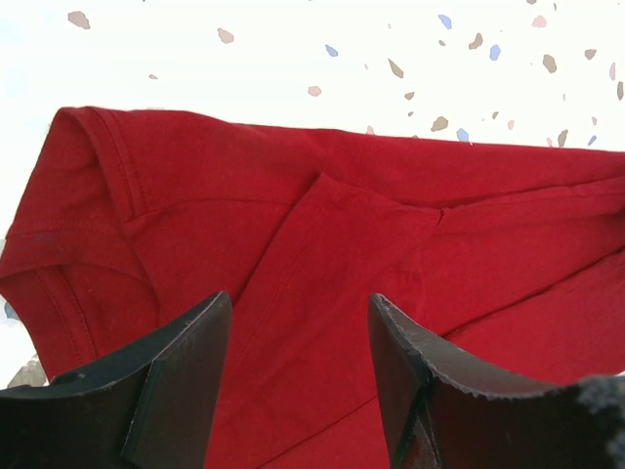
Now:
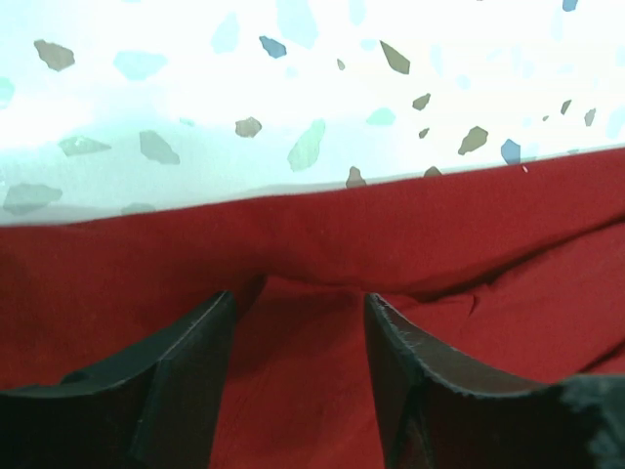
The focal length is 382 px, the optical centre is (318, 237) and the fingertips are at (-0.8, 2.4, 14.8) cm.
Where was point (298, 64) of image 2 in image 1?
[342, 63]
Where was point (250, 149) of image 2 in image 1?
[313, 103]
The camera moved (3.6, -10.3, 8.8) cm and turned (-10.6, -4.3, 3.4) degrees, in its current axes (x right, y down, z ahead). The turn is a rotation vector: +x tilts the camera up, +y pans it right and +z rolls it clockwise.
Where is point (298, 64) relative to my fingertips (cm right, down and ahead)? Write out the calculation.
Match in image 1: (342, 63)
Lens distortion: small
Without the rotation = (342, 63) rotated by (10.6, 4.3, -3.4) degrees = (361, -35)
Shift in y = -35 - 64 = -99 px
Pixels from centre = -35 - 237 = -272 px
Depth = (focal length * move down - pixels from centre * move ahead) / shift = (382 * (-10.3) - (-272) * 8.8) / (-99) = (-3934.6 - (-2393.6)) / (-99) = -1541 / (-99) = 15.6 cm
Right of the camera = (x - centre x) * depth / focal length = (298 - 318) * 15.6 / 382 = -0.8 cm
Down from the camera = (y - centre y) * depth / focal length = (64 - 237) * 15.6 / 382 = -7.1 cm
From the fingertips = (right, down, depth) - fingertips = (-0.8, -7.1, 15.6) - (-0.8, 2.4, 14.8) = (0.0, -9.5, 0.8) cm
If I closed now, would that point be between the fingertips? no
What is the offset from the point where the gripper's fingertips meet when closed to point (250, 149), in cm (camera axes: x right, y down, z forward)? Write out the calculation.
Match in image 1: (313, 103)
Lens distortion: small
Without the rotation = (313, 103) rotated by (10.6, 4.3, -3.4) degrees = (332, 17)
Shift in y = 17 - 149 = -132 px
Pixels from centre = 17 - 237 = -220 px
Depth = (focal length * move down - pixels from centre * move ahead) / shift = (382 * (-10.3) - (-220) * 8.8) / (-132) = (-3934.6 - (-1936)) / (-132) = -1998.6 / (-132) = 15.1 cm
Right of the camera = (x - centre x) * depth / focal length = (250 - 318) * 15.1 / 382 = -2.7 cm
Down from the camera = (y - centre y) * depth / focal length = (149 - 237) * 15.1 / 382 = -3.5 cm
From the fingertips = (right, down, depth) - fingertips = (-2.7, -3.5, 15.1) - (-0.8, 2.4, 14.8) = (-1.9, -5.9, 0.3) cm
If I closed now, would that point be between the fingertips? no
